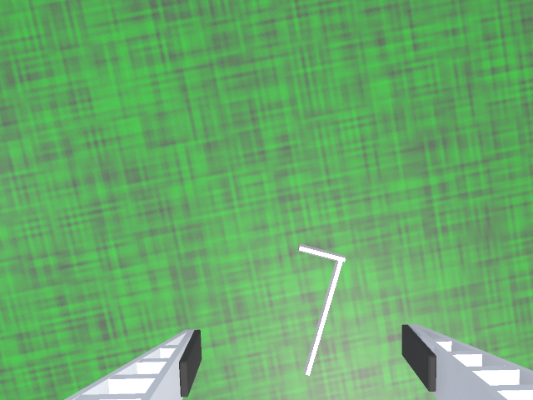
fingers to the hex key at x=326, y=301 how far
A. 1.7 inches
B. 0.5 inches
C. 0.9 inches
C
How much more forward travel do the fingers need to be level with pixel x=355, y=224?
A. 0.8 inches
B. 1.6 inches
A
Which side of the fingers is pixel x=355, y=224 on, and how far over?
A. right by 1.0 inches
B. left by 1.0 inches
A
